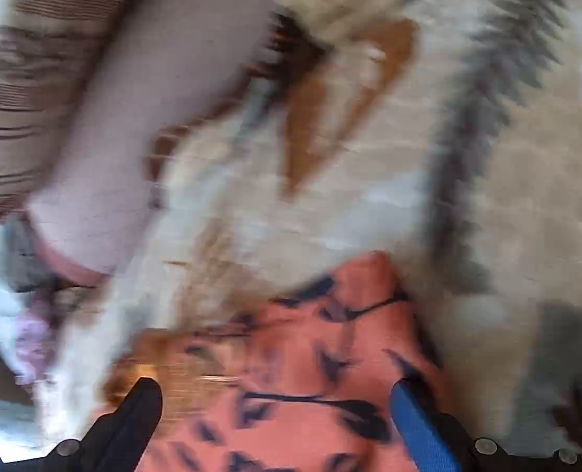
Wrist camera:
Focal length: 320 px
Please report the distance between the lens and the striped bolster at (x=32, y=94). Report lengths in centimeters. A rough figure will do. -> 22
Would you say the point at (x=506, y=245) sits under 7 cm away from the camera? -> no
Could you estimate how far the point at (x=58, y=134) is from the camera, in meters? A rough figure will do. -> 0.31
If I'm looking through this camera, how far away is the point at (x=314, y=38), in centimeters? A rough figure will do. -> 22
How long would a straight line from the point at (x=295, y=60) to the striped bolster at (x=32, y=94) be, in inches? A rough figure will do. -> 10
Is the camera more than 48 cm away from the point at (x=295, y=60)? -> no
